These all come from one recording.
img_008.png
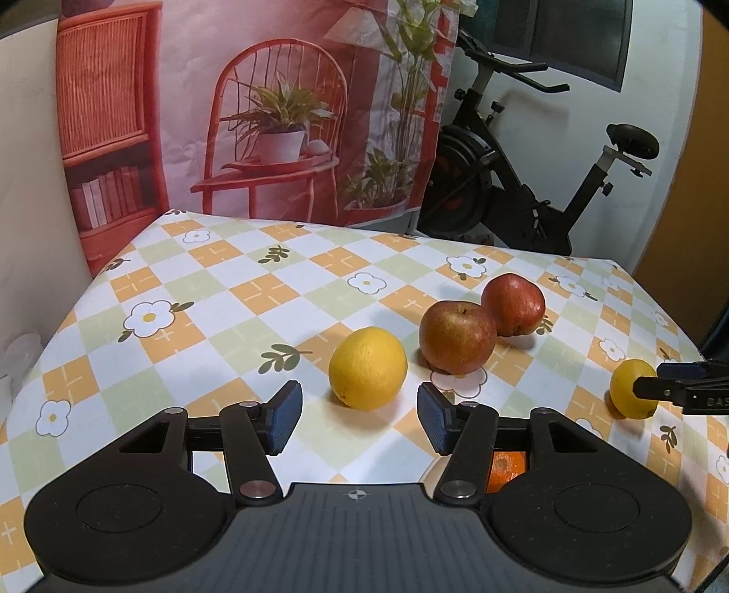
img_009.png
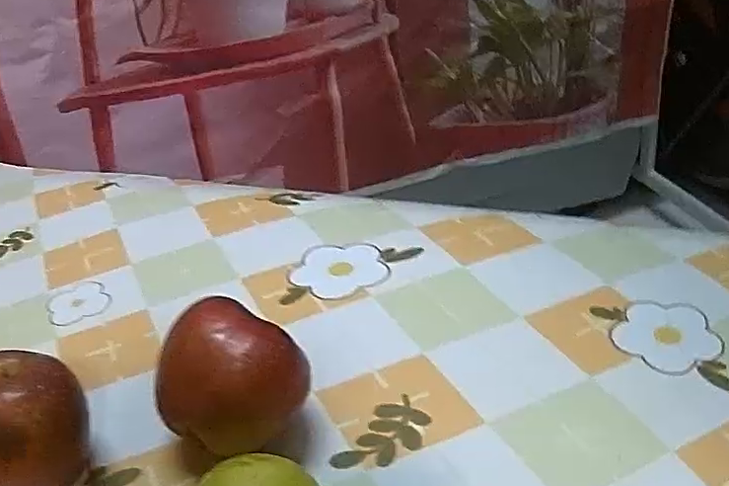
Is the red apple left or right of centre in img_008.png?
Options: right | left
right
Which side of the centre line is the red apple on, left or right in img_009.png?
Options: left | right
left
